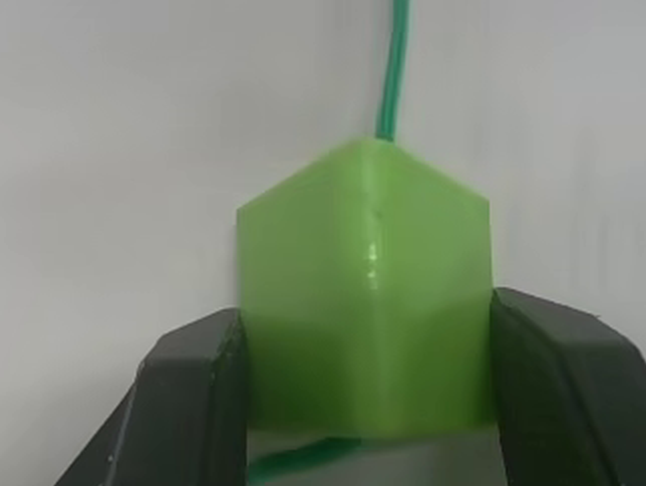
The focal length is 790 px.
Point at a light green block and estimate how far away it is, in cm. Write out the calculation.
Location: (366, 256)
Edge pixels: (364, 141), (364, 436)
Apparent span = 436 - 141 = 295 px
Physical span ≈ 3.3 cm
Distance from the camera = focal length · physical span / apparent span = 790 · 3.3 / 295 = 8.8 cm
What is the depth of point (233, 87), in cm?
11.9
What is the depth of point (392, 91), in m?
0.116
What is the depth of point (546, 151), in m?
0.113
